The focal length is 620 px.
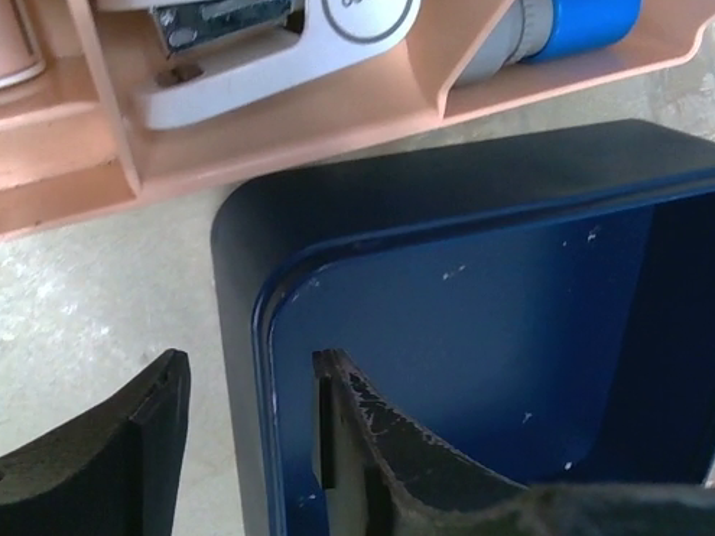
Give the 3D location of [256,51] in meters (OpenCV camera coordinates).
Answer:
(-0.022, -0.046, 0.129)

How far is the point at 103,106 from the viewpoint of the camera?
0.347ft

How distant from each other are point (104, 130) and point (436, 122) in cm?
8.6

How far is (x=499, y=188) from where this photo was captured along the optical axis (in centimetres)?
18.4

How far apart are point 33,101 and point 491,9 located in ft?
0.305

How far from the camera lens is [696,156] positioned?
204mm

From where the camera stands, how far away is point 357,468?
3.26 inches

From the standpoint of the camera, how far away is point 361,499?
74mm

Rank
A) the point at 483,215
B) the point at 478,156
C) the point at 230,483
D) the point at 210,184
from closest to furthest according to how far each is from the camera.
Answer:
the point at 210,184, the point at 483,215, the point at 478,156, the point at 230,483

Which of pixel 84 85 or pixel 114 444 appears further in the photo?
pixel 84 85

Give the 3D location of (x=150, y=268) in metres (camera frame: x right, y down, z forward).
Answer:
(-0.067, 0.000, 0.194)

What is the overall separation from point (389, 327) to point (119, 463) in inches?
6.64

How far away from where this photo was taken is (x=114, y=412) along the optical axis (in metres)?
0.097

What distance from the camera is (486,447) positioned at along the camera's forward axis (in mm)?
299

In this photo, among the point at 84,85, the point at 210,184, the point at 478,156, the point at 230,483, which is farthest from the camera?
the point at 230,483

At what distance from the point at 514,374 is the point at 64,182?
206mm

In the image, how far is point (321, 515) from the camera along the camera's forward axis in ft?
0.907

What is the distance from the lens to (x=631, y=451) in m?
0.313

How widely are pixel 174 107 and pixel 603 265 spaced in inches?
8.14

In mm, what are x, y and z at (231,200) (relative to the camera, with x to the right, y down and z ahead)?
(-40, -21, 191)

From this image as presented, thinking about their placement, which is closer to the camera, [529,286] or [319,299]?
[319,299]

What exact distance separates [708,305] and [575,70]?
12.2cm

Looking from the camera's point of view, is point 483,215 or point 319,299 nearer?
point 483,215
